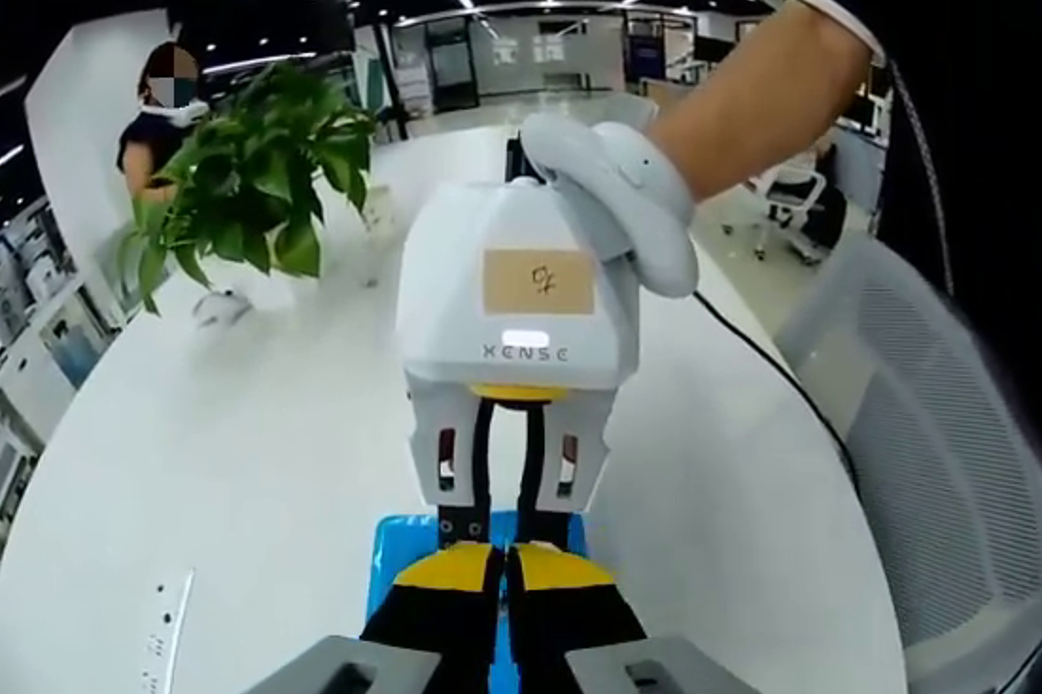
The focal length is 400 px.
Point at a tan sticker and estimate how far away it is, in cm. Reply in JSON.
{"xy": [522, 278], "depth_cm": 9.2}
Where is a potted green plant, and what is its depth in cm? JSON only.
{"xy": [246, 174], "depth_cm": 32.4}
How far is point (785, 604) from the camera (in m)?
0.185
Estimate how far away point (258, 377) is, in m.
0.422
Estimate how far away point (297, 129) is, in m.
0.375
